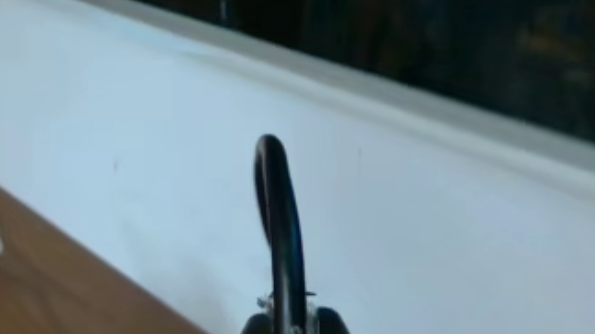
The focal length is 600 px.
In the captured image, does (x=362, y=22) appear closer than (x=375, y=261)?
No

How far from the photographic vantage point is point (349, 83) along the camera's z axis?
58.3cm

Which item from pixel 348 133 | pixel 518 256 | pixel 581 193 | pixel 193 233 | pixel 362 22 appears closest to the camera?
pixel 581 193

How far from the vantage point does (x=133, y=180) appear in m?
0.79

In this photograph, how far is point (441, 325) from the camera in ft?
1.81

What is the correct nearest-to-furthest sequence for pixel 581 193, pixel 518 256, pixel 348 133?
pixel 581 193, pixel 518 256, pixel 348 133

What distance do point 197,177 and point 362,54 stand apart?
0.972 feet

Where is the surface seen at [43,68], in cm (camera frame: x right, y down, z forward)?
(-37.2, -14.4, 85.8)

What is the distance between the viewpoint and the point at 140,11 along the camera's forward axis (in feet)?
2.51

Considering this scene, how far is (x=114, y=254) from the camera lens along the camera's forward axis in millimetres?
863

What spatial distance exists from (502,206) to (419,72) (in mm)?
349

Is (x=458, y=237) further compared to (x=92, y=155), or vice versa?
(x=92, y=155)

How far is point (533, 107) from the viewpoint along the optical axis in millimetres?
736

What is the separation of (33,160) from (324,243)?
0.56 metres

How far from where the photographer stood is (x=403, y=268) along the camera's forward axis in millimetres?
561

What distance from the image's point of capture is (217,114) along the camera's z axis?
659 mm

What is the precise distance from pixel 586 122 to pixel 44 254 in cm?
77.3

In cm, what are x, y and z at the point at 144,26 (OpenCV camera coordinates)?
(-18.6, -17.1, 71.5)

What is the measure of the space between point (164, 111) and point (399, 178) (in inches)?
12.48

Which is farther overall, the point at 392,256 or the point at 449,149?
the point at 392,256

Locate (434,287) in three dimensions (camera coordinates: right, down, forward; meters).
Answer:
(0.123, 0.109, 0.545)

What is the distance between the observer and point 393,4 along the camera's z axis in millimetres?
793

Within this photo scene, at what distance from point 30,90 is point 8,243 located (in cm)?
23.8
